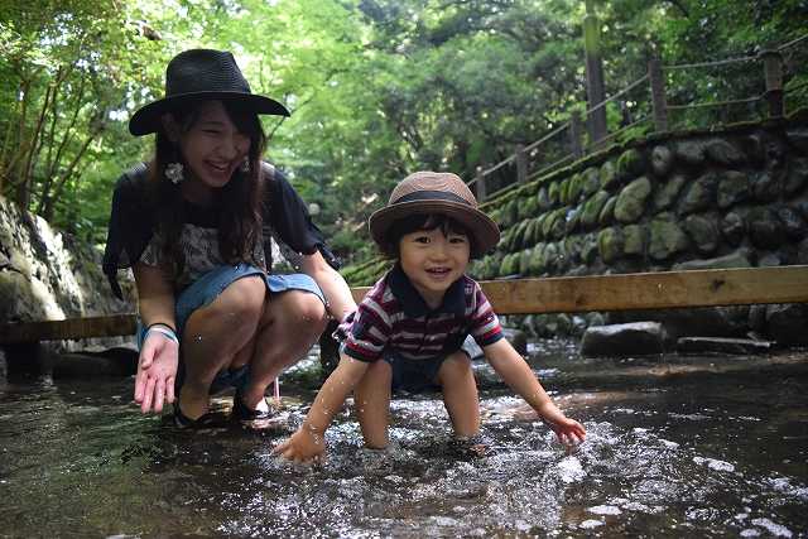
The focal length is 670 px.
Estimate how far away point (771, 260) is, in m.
6.195
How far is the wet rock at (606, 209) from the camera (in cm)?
782.0
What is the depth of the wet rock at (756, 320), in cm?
574.6
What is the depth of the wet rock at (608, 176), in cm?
800.8
